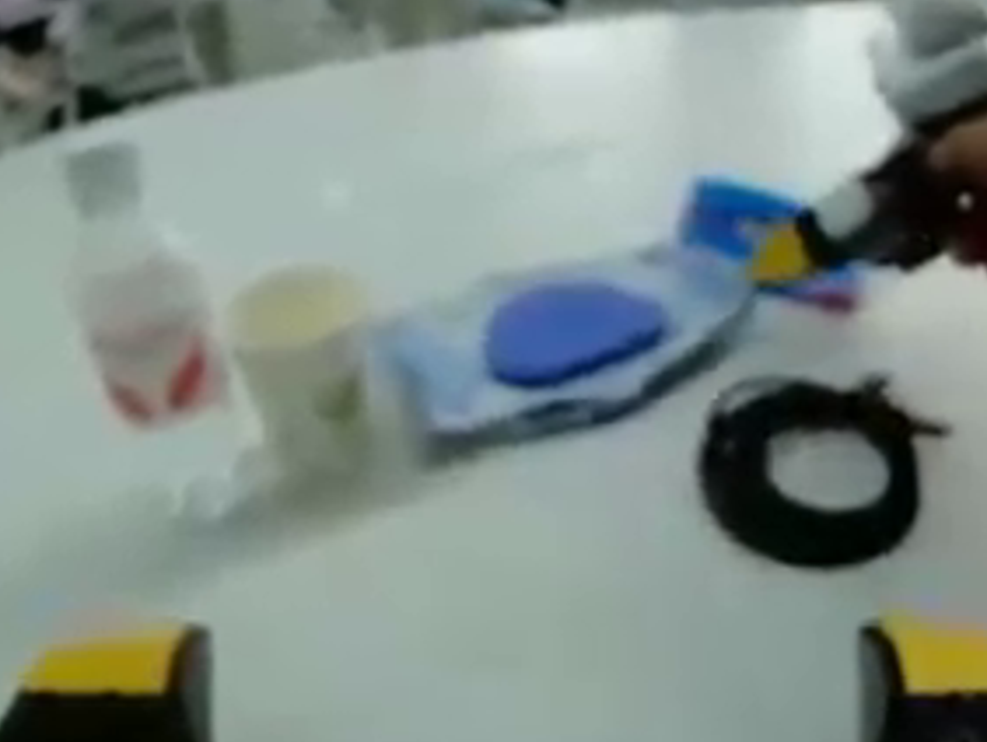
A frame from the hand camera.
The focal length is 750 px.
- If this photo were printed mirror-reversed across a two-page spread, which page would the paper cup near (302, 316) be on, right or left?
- right
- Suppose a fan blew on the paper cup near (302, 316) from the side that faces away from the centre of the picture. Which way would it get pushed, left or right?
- right
